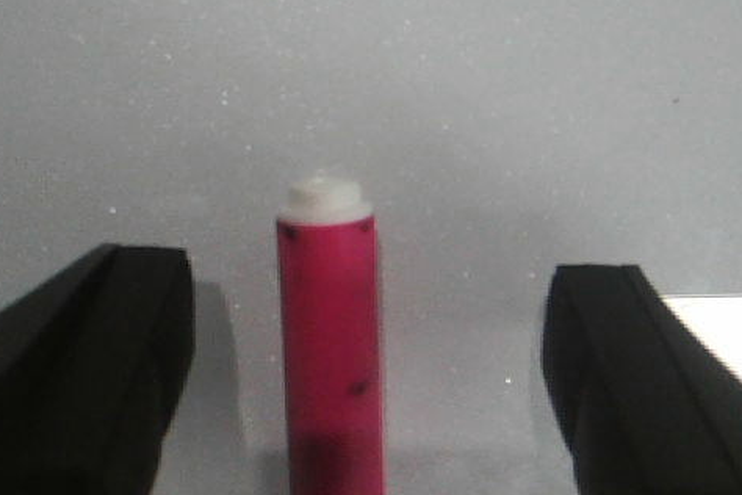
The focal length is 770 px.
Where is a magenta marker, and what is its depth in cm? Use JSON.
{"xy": [324, 224], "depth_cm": 12.0}
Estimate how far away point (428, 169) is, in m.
0.134
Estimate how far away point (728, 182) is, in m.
0.136
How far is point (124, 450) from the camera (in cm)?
8.1
